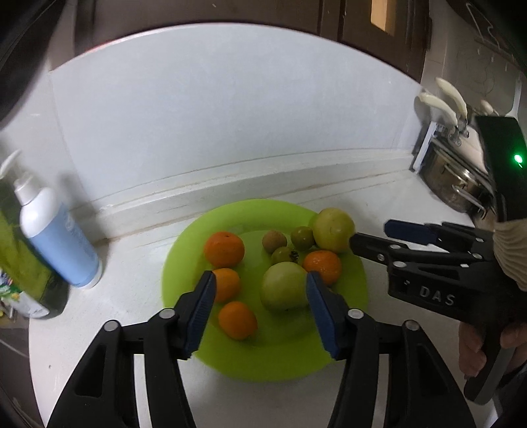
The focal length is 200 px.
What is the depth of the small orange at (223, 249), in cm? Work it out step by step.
True size: about 4.2 cm
Edge pixels: (204, 249), (244, 249)
Size in the image = 244 - 204 = 40 px
Distance from the camera = focal length * true size / size in the image = 200 * 4.2 / 40 = 21.0 cm
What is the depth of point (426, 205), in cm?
34.9
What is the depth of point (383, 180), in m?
0.395
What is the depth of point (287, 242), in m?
0.234
